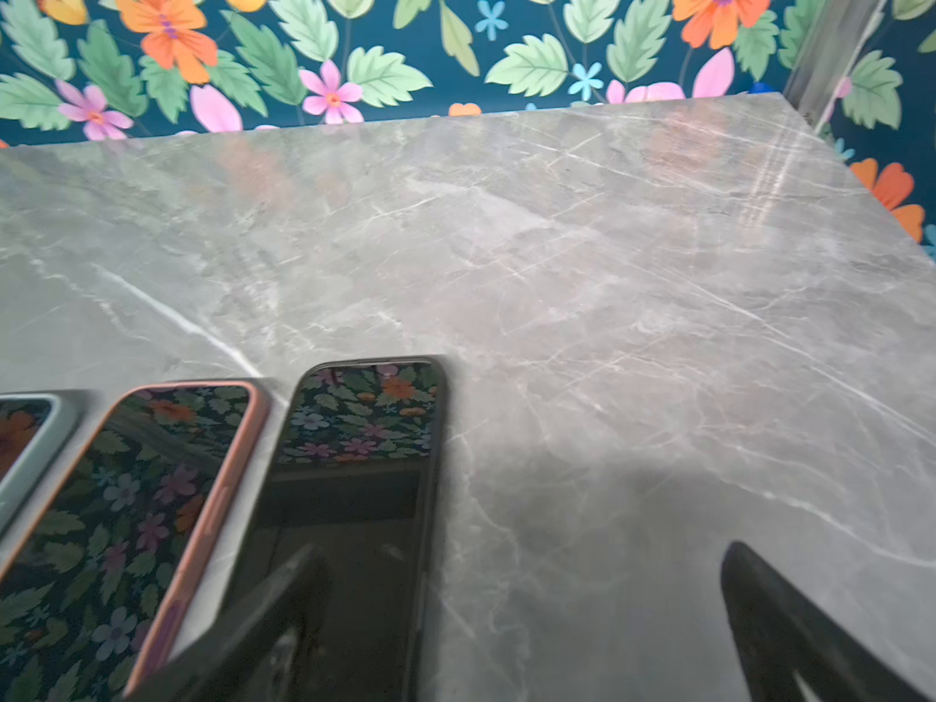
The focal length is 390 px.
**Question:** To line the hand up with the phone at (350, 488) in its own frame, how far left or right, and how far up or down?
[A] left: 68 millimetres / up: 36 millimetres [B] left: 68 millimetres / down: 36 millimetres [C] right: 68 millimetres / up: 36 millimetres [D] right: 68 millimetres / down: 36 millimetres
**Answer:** B

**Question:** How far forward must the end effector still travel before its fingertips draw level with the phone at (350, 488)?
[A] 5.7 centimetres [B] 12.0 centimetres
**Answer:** A

